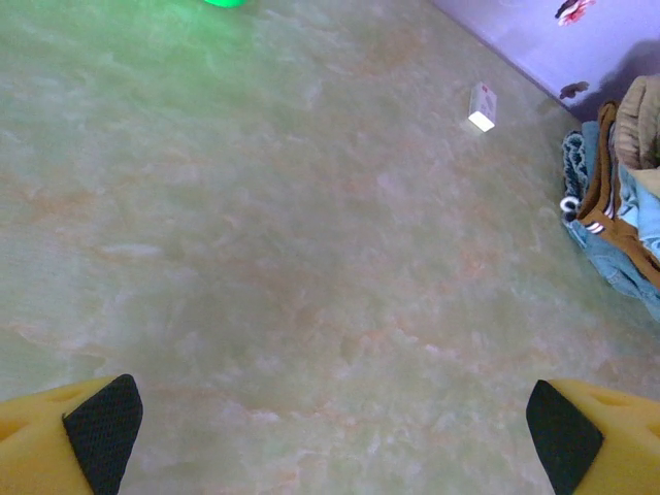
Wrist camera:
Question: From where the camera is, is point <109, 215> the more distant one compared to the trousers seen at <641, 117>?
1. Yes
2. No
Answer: 2. No

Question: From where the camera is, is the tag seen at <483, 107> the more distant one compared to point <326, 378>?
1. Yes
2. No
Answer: 1. Yes

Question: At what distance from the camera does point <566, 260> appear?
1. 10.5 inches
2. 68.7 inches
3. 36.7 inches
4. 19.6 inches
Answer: 4. 19.6 inches

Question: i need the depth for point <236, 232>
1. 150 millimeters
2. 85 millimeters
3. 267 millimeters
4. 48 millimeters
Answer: 3. 267 millimeters

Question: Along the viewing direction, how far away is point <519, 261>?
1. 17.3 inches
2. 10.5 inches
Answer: 1. 17.3 inches

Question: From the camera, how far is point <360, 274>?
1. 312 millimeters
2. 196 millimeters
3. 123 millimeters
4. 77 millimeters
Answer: 1. 312 millimeters

